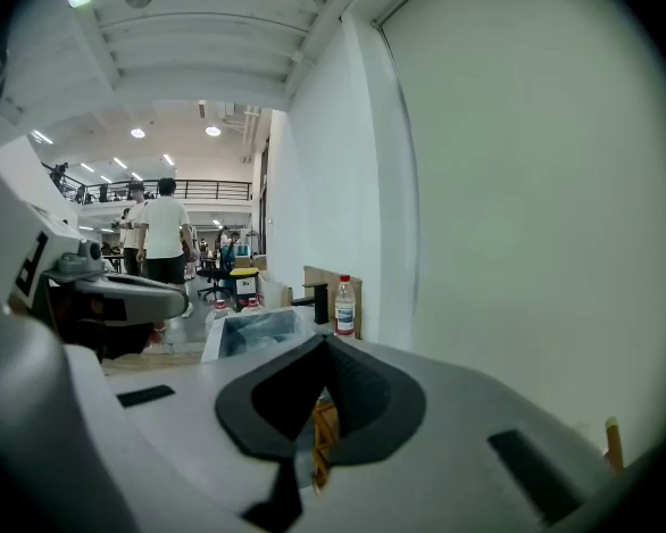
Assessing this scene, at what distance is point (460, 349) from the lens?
459mm

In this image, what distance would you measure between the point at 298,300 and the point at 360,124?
0.74m

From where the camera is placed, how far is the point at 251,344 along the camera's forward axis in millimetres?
733

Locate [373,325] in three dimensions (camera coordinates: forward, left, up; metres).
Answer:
(0.575, -0.139, -0.205)

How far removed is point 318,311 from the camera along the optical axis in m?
0.71

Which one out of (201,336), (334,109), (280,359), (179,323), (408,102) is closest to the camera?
(280,359)

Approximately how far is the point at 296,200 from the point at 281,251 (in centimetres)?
67.9

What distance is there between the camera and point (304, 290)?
1.19m

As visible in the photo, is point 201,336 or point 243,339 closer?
point 243,339

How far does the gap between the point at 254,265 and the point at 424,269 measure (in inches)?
116.25

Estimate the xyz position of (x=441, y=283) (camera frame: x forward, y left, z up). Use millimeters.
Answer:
(522, -361, -61)

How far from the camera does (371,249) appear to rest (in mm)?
567

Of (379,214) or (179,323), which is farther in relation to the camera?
(179,323)

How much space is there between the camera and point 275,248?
6.633ft

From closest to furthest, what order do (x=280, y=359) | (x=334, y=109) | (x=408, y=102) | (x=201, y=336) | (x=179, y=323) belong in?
(x=280, y=359), (x=408, y=102), (x=334, y=109), (x=201, y=336), (x=179, y=323)

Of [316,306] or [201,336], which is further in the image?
[201,336]

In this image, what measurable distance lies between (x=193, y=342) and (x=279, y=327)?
1177 mm

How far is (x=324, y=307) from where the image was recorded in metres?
0.71

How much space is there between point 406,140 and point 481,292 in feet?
1.99

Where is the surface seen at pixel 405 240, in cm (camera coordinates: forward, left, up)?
(58.0, -25.7, 9.0)

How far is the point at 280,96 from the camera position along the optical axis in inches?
49.86

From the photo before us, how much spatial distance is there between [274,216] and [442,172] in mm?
1954

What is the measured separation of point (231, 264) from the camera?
2.91m
